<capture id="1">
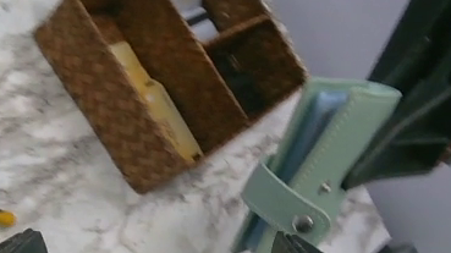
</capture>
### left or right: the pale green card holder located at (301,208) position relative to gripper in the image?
right

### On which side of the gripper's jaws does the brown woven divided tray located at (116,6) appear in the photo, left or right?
left

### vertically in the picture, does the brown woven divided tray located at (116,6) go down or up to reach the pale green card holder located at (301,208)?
down

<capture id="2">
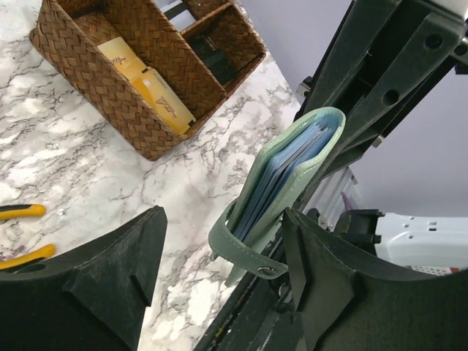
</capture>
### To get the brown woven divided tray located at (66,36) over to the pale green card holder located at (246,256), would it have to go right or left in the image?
right

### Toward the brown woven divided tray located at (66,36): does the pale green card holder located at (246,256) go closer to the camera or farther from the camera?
farther

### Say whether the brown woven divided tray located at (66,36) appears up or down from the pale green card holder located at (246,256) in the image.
up

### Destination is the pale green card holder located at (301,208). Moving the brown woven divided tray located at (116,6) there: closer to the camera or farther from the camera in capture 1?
closer

